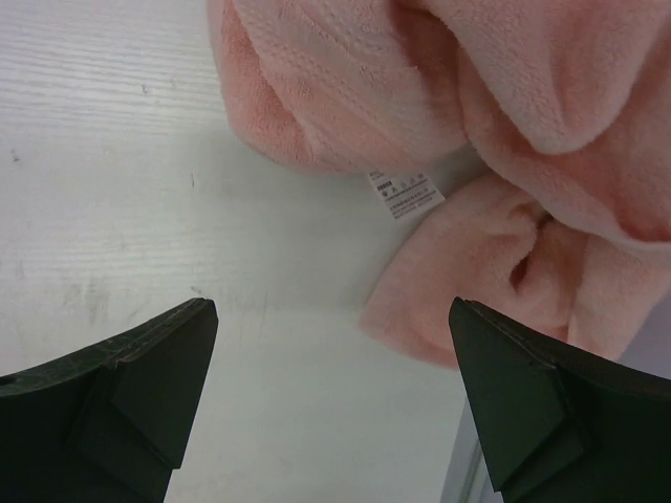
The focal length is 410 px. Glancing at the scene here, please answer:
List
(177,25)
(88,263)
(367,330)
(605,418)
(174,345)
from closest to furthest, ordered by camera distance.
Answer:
(605,418) → (174,345) → (177,25) → (88,263) → (367,330)

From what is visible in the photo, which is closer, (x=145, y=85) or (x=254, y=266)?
(x=145, y=85)

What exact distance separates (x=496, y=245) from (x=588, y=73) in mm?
105

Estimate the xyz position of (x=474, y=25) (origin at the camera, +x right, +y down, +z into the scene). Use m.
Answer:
(0.041, -0.065, 0.117)

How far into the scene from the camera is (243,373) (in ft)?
0.810

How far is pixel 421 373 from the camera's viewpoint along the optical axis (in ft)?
0.889

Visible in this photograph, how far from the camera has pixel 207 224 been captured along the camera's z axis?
0.687ft

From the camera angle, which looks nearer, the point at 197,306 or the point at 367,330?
the point at 197,306

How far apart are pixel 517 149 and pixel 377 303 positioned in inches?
4.32

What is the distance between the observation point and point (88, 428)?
7.4cm

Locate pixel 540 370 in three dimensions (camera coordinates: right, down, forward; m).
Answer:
(0.043, 0.025, 0.085)

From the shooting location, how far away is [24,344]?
0.216 metres

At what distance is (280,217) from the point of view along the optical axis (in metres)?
0.215

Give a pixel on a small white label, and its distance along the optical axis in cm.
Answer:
(406, 194), 22.2 cm

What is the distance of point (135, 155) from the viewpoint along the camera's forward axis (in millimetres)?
191

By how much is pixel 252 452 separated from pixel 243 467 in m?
0.015

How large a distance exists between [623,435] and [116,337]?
4.12 inches

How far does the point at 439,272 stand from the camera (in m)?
0.224
